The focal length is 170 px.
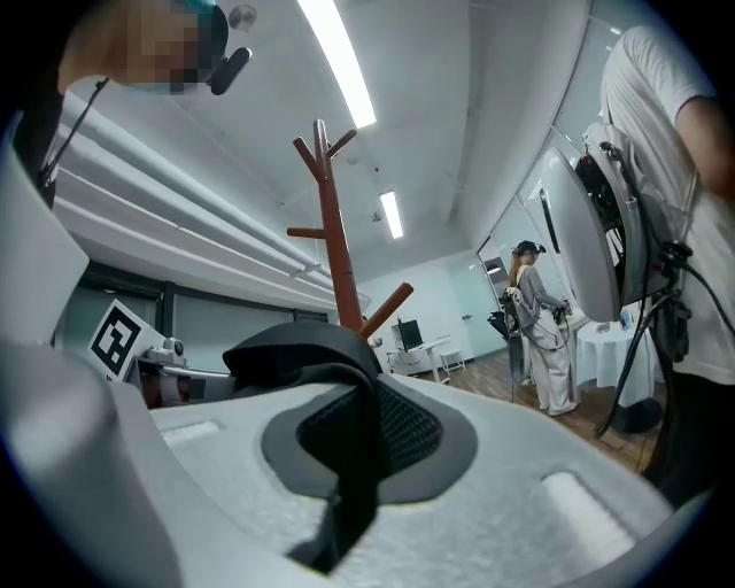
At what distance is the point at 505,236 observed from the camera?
2570mm

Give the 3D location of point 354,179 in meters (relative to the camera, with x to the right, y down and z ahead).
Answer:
(-0.258, -1.774, 2.516)

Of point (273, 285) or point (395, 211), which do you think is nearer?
point (273, 285)

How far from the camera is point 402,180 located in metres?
2.781

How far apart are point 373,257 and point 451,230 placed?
2279 millimetres

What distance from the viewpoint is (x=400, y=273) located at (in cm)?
452.4

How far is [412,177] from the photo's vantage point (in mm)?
2742

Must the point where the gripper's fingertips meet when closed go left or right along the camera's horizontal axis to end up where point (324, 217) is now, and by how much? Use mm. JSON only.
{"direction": "left", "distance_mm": 73}

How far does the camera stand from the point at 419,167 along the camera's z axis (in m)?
2.545

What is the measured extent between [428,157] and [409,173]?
1.408 ft

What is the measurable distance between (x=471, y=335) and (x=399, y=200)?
3.411 m

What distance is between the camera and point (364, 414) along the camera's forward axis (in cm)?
9.4

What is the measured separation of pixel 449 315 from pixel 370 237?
8.848ft

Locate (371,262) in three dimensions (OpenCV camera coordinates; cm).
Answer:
(3.4, -77.2, 481.5)

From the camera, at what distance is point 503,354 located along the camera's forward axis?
10.758 ft

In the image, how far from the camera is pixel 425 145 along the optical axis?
2.145 m

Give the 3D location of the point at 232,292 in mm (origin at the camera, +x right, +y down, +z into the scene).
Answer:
(-1523, 26, 1629)

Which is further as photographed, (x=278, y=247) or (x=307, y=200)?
(x=307, y=200)

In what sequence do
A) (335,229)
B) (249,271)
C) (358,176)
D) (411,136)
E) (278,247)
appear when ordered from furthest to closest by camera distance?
(358,176) > (411,136) > (249,271) > (278,247) > (335,229)

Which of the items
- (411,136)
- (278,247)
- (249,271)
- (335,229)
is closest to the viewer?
(335,229)

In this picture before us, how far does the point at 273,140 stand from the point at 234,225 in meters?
1.429

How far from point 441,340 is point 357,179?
3.466 metres

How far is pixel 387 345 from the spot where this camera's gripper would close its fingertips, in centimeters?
406.3

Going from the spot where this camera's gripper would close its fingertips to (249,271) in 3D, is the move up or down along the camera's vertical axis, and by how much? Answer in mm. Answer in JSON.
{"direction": "up", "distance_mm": 256}

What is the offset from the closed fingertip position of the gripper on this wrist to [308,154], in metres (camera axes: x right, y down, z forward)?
(-0.105, -0.297, 0.150)

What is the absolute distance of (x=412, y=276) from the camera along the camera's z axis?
4409mm

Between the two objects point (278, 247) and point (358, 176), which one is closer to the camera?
point (278, 247)
